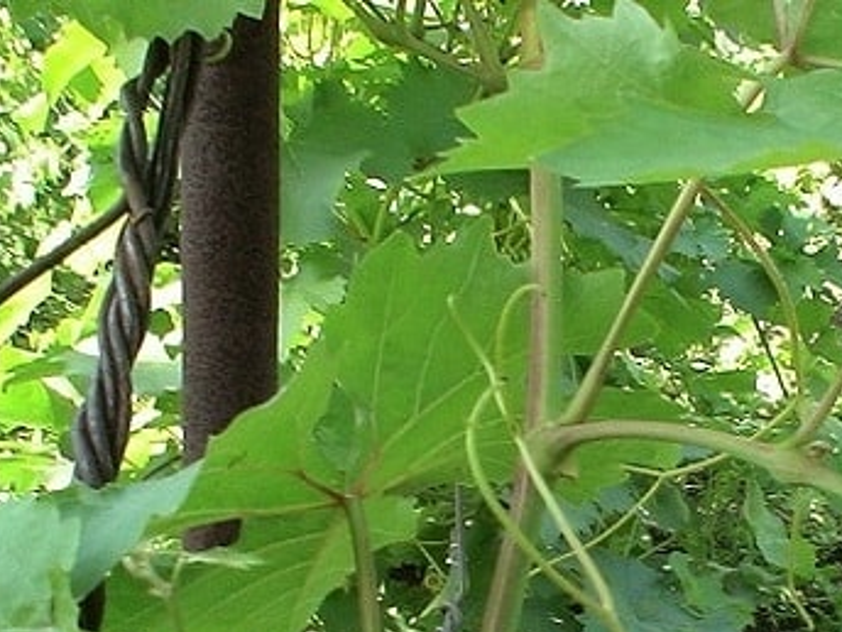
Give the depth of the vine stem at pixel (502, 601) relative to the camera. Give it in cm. 75.5 centimeters
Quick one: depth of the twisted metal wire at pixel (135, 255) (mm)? 746 millimeters
